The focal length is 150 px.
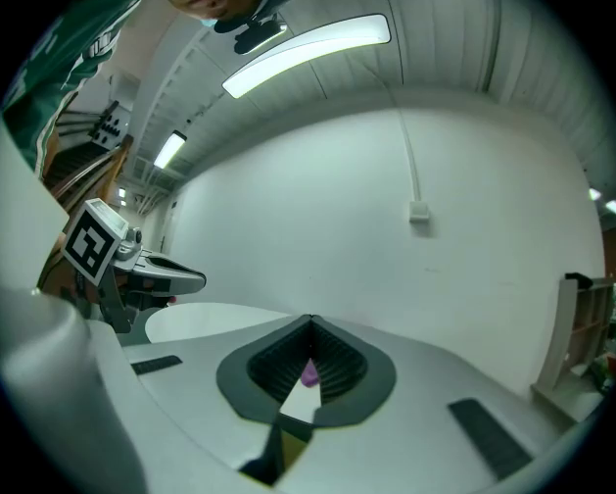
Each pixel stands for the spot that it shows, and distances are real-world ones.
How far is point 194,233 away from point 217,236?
573 mm

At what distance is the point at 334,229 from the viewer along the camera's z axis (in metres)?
0.77

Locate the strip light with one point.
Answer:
[310, 55]

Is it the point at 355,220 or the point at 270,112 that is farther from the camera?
the point at 270,112

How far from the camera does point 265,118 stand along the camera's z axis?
1.32 metres

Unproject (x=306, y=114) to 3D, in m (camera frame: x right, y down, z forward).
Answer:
(-0.025, -1.206, 1.077)

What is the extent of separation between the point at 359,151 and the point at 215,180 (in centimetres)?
158.0

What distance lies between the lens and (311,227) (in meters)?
0.83

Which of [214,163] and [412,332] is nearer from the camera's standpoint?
[412,332]

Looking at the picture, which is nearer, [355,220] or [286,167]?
[355,220]

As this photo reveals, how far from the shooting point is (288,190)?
3.141ft

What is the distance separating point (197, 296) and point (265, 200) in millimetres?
1180

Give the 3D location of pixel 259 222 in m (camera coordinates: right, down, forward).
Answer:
(-0.348, -0.170, 1.019)

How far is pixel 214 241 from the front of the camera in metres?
1.24

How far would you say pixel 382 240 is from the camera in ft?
2.14

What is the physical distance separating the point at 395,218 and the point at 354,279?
1.174ft

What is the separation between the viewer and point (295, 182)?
946 mm

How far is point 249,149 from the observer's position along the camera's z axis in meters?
1.32
